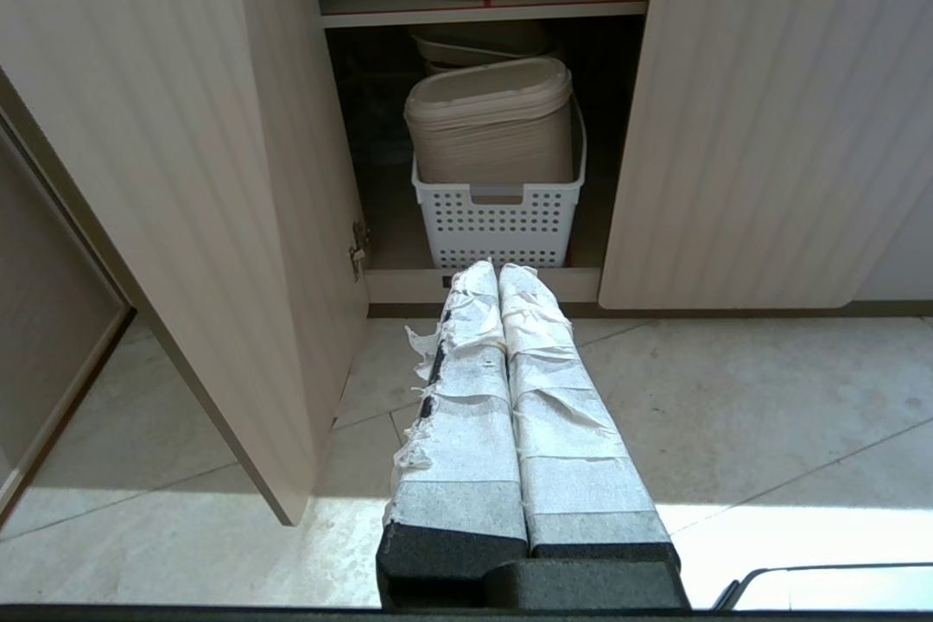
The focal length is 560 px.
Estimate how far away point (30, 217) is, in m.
0.853
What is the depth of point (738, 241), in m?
0.833
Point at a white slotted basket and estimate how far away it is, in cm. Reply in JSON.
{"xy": [512, 231], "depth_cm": 89.2}
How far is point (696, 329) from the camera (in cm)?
96.7
